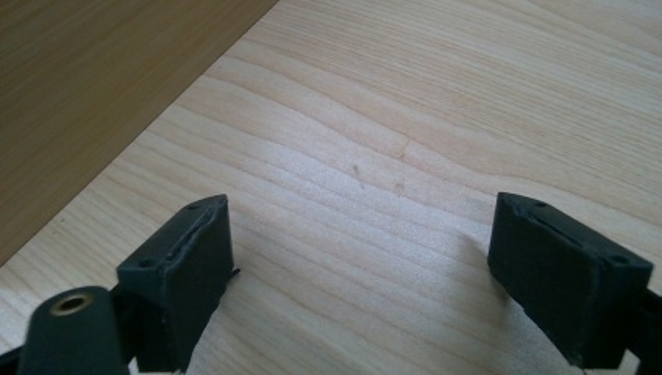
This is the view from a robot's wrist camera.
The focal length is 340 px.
further back: point (22, 188) or point (483, 132): Point (483, 132)
lens-to-point (431, 22) distance: 158 mm
more distant: point (135, 161) or point (548, 222): Point (135, 161)
